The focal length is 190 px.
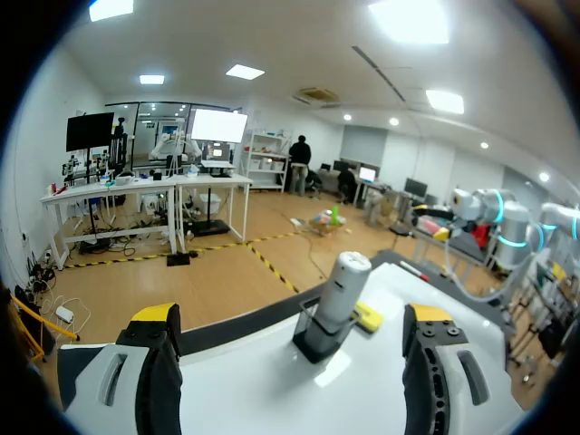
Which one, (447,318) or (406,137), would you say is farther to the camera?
(406,137)

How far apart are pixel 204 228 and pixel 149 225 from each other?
33.32 inches

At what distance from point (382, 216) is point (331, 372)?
389.0 centimetres

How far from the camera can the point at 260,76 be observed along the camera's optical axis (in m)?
2.929

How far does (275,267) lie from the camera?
1881 mm

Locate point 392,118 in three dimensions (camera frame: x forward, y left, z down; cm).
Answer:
(362.1, -233.4, -251.3)

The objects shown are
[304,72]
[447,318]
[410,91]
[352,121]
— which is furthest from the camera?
[352,121]

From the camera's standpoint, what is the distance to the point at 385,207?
11.295 ft

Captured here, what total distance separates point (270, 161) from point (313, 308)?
474.0 centimetres

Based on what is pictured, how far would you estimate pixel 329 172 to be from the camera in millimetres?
5841

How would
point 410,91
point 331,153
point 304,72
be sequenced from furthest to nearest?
1. point 331,153
2. point 304,72
3. point 410,91

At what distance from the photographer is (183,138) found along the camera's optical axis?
2208 mm

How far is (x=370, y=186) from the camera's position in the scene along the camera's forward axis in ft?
16.549

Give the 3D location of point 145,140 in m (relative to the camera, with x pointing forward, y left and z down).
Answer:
(3.682, 4.046, -2.262)

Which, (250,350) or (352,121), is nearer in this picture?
(250,350)

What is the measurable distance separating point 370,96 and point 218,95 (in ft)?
12.967

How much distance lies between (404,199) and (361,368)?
4.934m

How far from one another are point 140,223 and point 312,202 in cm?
372.0

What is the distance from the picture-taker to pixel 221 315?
117.0cm

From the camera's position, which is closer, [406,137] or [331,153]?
[406,137]

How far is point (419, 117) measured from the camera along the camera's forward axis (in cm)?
286.8

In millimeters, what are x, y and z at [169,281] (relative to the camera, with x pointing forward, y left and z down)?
(1316, 1044, 481)

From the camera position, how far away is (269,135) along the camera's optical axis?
14.563 ft
